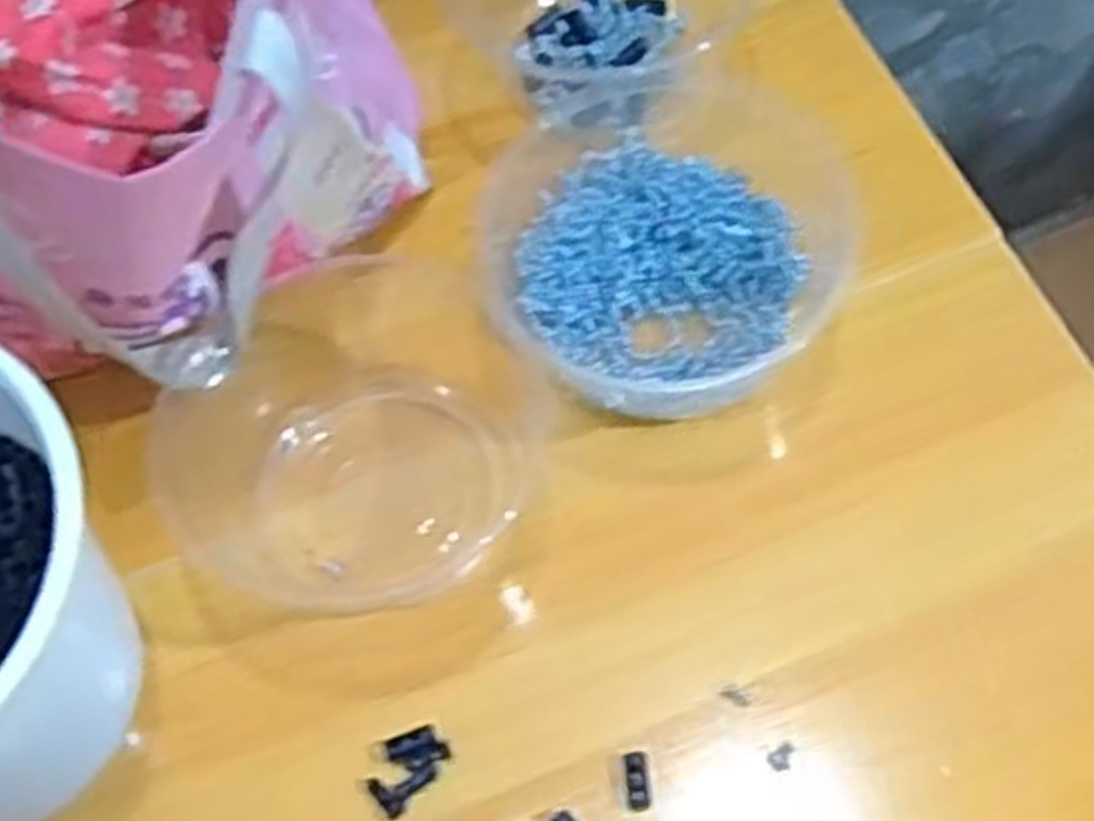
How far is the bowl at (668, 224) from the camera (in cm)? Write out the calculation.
Opposite edges: (482, 243), (855, 243)
Physical size ≈ 15.0 cm
Apparent size = 855 - 482 = 373 px
Focal length ≈ 1310 px
Distance = focal length × physical size / apparent size = 1310 × 15.0 / 373 = 52.7 cm
